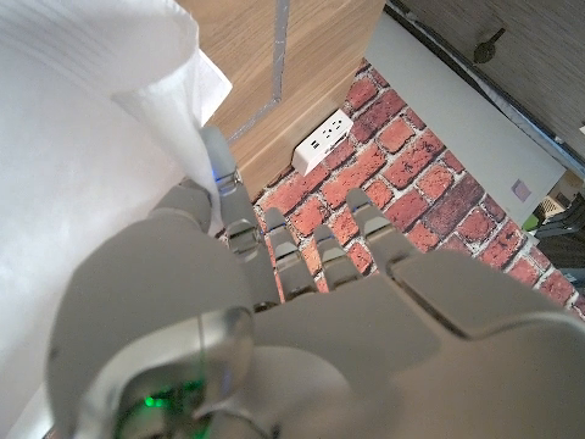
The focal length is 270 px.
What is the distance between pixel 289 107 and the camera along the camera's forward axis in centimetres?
43.8

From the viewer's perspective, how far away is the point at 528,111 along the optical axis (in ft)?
5.025

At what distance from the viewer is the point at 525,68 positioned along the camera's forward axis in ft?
4.682

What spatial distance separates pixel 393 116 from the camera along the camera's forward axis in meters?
0.744

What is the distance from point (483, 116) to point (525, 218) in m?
0.533

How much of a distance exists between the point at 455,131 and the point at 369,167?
111.7cm

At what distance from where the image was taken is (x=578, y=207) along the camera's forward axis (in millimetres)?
1564

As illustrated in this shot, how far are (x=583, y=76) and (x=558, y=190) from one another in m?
0.512

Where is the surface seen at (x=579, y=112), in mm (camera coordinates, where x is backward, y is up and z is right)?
(-1398, 440, 1280)

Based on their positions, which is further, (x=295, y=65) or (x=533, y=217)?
(x=533, y=217)

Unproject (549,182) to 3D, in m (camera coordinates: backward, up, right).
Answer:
(-1.550, 0.171, 1.291)

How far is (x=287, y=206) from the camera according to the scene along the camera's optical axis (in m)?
0.653

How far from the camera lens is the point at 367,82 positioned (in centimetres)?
75.4

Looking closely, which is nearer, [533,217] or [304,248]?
[304,248]

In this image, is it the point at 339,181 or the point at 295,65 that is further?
the point at 339,181

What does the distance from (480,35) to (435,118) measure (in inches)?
14.84

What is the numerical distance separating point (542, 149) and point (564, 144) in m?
0.080

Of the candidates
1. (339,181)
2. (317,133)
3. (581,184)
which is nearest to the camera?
(317,133)

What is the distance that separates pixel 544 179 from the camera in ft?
5.082

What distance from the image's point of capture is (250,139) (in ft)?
1.345

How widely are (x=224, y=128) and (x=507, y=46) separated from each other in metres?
1.662

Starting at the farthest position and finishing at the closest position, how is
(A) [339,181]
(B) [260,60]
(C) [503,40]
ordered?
1. (C) [503,40]
2. (A) [339,181]
3. (B) [260,60]

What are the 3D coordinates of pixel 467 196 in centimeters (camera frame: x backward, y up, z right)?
(-72.1, 5.0, 42.2)
